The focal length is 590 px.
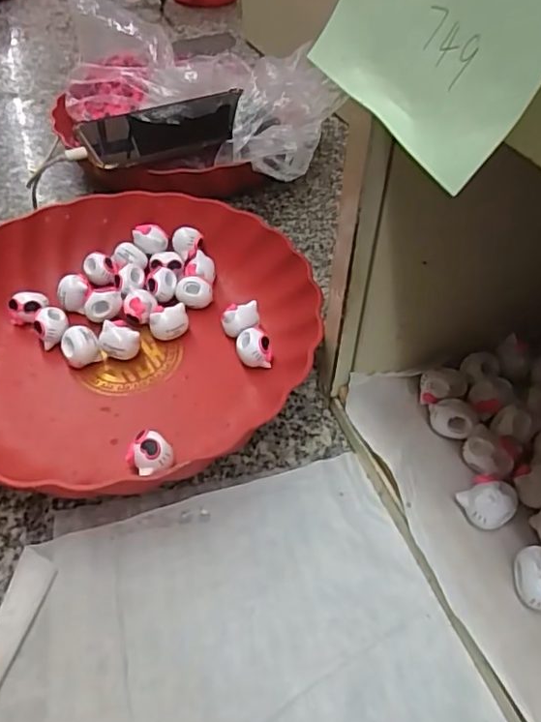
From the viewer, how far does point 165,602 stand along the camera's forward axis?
0.283 m

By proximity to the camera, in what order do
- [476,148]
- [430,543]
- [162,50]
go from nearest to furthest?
[476,148], [430,543], [162,50]

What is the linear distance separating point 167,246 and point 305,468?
20.3cm

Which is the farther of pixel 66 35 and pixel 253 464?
pixel 66 35

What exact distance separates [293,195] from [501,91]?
15.53 inches

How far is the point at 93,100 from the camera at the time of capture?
532 mm

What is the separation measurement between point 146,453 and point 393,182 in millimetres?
183

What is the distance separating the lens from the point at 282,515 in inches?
12.23

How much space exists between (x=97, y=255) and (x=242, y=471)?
0.649 feet

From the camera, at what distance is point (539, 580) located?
0.261 m

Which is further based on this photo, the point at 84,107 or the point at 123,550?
the point at 84,107

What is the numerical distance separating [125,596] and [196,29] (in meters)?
0.818

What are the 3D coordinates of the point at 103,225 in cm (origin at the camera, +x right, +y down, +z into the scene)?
(-12.6, -10.2, 43.6)

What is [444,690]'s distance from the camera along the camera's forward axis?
26.2cm

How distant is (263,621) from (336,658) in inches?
1.37

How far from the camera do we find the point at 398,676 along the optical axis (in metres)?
0.264

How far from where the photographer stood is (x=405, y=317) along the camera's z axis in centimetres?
31.2

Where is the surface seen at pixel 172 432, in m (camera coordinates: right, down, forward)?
(-0.057, 0.041, 0.348)

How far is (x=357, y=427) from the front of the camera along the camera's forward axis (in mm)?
327

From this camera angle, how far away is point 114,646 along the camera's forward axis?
0.896ft

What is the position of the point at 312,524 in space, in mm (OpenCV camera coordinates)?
(21, 82, 307)

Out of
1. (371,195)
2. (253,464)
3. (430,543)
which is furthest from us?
(253,464)

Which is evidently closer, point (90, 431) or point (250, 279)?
point (90, 431)
